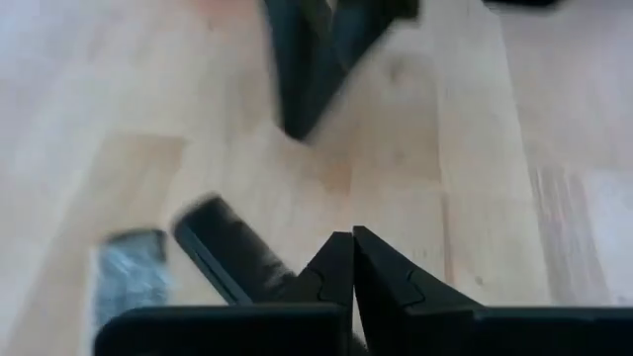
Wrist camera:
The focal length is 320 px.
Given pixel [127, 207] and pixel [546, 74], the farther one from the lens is pixel [546, 74].
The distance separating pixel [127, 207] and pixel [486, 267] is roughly 17.6 cm.
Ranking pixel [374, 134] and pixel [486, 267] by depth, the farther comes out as pixel [374, 134].
